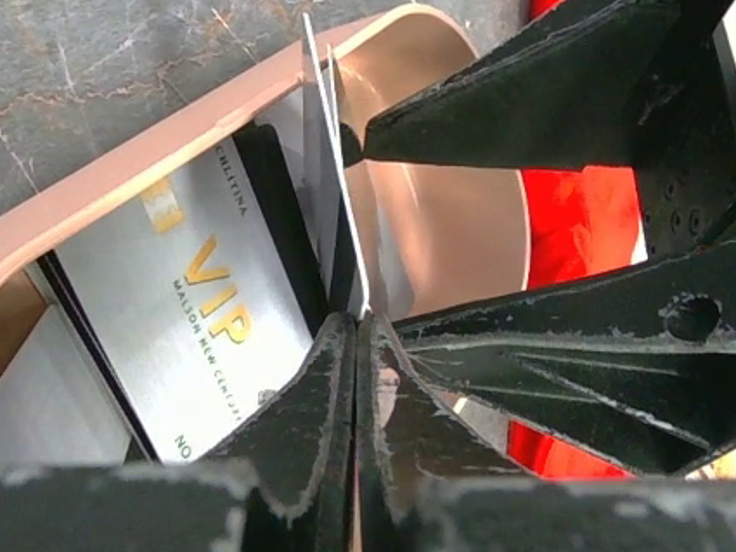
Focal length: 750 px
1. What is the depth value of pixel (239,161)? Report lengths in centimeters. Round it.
Roughly 18 cm from the viewpoint.
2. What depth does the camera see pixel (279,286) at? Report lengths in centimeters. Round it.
19 cm or so.
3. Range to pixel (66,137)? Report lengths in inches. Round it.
Close to 6 in.
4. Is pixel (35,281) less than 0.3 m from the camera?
Yep.
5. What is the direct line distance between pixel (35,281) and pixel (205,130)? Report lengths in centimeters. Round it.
I get 4 cm.
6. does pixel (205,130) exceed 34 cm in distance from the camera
Nope.
